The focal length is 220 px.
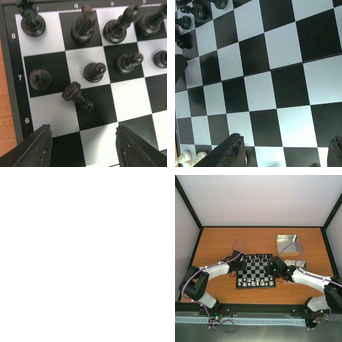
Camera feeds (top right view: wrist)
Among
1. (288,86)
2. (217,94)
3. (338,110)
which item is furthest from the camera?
(217,94)

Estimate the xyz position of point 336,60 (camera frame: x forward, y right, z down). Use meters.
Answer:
(0.146, 0.054, -0.015)

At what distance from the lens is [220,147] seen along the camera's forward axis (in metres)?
0.078

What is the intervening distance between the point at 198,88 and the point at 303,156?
0.140 meters

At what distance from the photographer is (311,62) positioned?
0.521ft

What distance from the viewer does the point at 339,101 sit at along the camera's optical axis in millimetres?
147

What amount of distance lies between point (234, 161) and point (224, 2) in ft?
0.551

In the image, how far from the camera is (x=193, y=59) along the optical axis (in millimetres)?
256

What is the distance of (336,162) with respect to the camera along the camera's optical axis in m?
0.081

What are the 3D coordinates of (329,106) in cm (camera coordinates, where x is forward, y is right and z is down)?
(15.2, 5.1, 1.6)

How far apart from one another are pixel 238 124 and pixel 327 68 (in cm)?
10.5

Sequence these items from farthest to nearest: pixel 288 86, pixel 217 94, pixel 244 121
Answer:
pixel 217 94, pixel 244 121, pixel 288 86

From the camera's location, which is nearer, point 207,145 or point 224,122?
point 224,122

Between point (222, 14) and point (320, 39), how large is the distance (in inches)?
4.38

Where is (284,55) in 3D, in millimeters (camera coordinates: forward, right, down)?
(174, 21, -22)

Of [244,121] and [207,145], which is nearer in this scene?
[244,121]

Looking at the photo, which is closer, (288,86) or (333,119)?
(333,119)

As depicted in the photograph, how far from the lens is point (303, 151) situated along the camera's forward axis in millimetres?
170

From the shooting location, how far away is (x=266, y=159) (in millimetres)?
195

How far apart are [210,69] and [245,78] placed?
0.052m

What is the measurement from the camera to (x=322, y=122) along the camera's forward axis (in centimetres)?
15.7

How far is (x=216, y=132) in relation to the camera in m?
0.237

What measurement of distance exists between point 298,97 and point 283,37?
0.161ft
